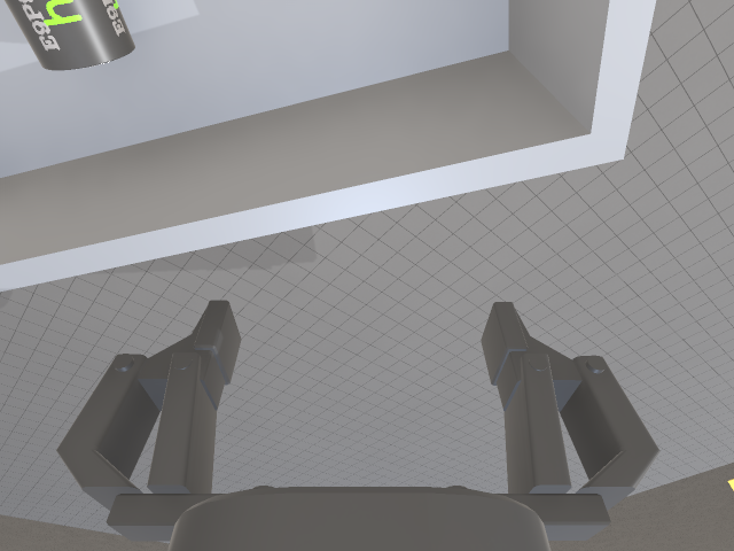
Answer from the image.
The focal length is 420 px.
**Question:** Need to know the nearer one: the surface at (266, 117) or the surface at (449, 427). Use a full sentence.
**Answer:** Between the surface at (266, 117) and the surface at (449, 427), the lens is nearest to the surface at (266, 117).

**Question:** Need to know the nearer one: the surface at (646, 167) or the surface at (664, 493). Use a full sentence.
**Answer:** Between the surface at (646, 167) and the surface at (664, 493), the lens is nearest to the surface at (646, 167).

**Question:** Need to know the nearer one: the surface at (85, 270) or the surface at (330, 388). Use a full sentence.
**Answer:** Between the surface at (85, 270) and the surface at (330, 388), the lens is nearest to the surface at (85, 270).

